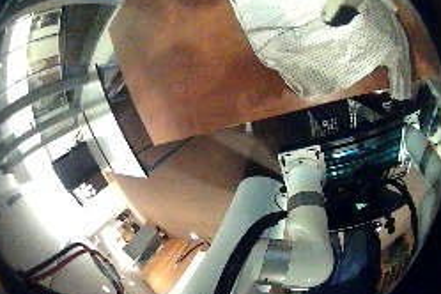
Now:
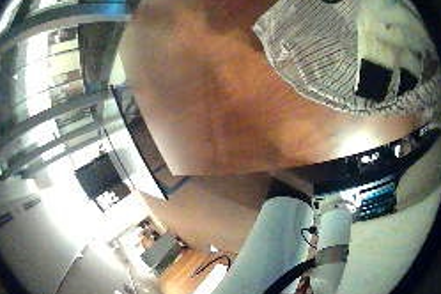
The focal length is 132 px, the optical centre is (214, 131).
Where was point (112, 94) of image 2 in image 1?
[96, 75]
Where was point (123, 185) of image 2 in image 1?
[100, 176]
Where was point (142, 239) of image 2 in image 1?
[122, 233]
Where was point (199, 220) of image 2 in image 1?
[178, 207]
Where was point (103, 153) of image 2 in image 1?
[80, 142]
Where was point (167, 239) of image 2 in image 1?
[148, 230]
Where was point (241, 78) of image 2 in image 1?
[217, 51]
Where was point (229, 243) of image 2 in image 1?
[208, 229]
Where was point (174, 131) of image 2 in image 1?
[158, 100]
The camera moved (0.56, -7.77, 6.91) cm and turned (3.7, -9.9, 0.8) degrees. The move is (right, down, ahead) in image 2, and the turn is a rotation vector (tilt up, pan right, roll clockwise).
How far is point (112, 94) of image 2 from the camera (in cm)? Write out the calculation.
Same point in image 1: (96, 75)
Lens distortion: too large to triangulate
Estimated depth: about 66.9 cm
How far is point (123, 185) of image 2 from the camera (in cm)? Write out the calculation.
Same point in image 1: (100, 176)
Lens distortion: too large to triangulate
Estimated depth: about 499.2 cm
